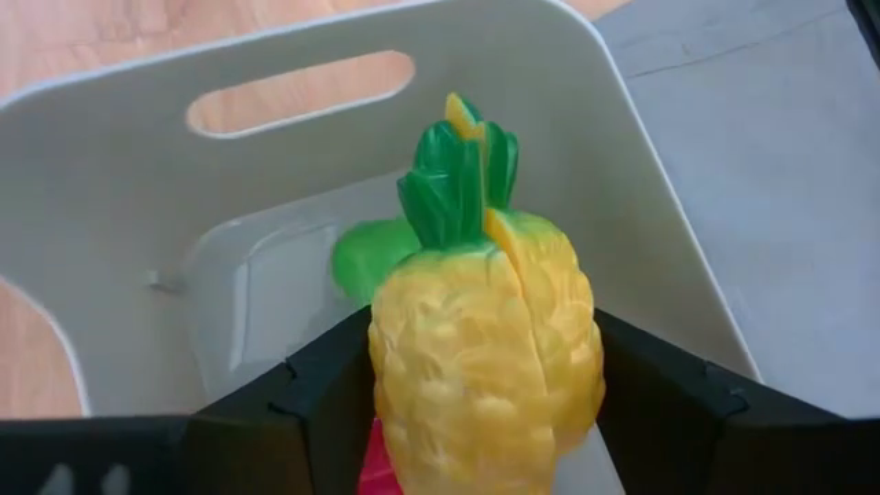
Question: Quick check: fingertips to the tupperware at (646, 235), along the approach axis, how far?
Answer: ~1.3 cm

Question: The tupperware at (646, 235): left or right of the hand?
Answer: right

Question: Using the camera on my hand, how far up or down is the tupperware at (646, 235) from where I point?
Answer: 2.0 cm up

